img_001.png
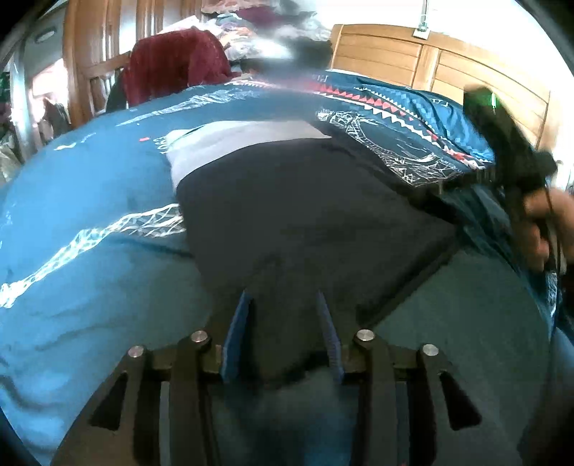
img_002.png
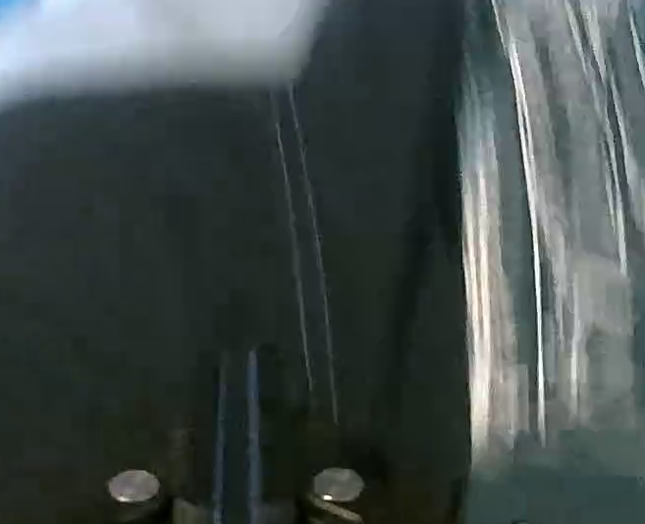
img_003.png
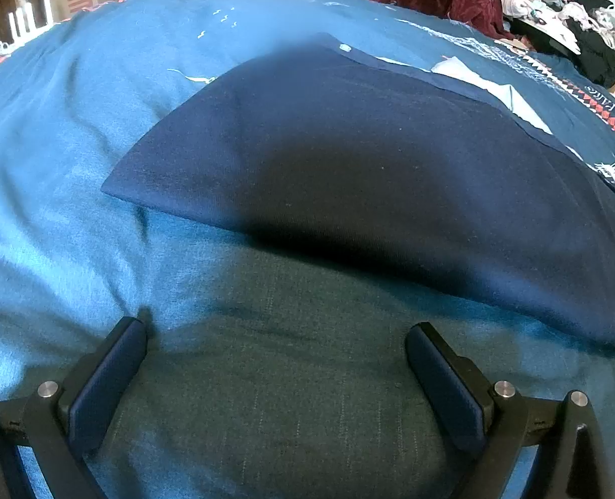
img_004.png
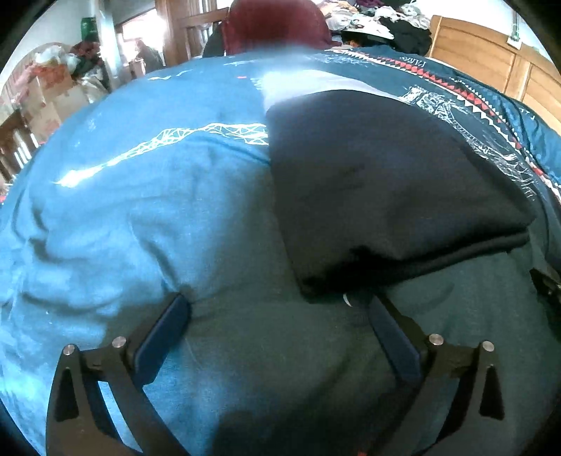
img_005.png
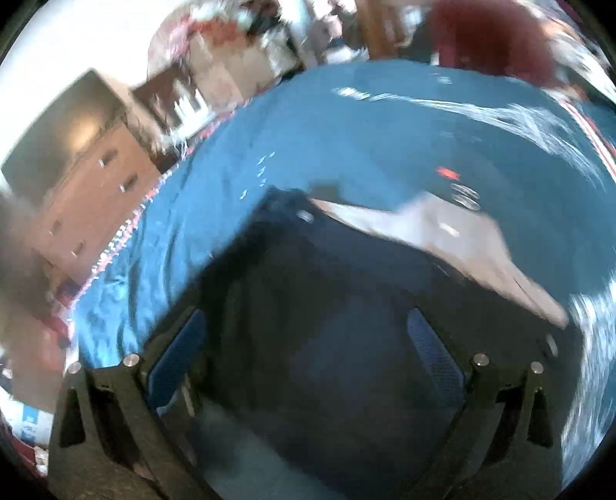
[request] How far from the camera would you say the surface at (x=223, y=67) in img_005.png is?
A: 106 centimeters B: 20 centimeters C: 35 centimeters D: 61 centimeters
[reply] A
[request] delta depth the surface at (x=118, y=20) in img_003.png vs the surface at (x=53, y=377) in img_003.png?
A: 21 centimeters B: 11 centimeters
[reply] A
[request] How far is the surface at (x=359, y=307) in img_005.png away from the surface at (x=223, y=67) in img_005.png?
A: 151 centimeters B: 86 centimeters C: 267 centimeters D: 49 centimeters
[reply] A
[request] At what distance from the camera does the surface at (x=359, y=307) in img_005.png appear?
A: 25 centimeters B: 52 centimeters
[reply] A
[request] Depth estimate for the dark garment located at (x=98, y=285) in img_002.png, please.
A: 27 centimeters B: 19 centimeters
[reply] B
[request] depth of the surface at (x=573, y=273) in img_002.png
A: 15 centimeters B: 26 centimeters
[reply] A
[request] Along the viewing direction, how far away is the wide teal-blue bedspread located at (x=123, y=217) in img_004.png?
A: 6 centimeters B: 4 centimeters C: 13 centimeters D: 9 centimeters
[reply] C
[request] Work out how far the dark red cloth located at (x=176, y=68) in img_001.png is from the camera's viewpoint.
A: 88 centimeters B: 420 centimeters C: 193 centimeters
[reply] A
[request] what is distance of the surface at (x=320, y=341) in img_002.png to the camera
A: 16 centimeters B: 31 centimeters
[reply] A
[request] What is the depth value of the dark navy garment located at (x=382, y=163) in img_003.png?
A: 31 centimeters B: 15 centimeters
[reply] B
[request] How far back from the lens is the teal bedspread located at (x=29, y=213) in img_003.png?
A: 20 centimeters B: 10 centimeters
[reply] B
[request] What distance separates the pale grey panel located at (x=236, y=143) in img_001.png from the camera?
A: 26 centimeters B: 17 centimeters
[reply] A
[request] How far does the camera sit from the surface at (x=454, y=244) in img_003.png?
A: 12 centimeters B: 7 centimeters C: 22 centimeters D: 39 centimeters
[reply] A
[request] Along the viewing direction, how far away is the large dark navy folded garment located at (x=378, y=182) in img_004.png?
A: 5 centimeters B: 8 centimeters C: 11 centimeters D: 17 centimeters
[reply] C
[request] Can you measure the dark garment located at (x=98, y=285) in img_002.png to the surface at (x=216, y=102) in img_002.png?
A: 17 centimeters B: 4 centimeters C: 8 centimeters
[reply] C
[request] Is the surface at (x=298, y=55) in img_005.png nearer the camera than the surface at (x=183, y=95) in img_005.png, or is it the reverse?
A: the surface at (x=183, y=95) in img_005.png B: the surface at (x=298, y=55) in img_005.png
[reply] A
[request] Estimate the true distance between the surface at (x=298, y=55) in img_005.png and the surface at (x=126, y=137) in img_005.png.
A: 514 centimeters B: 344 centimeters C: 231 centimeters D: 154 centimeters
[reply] D
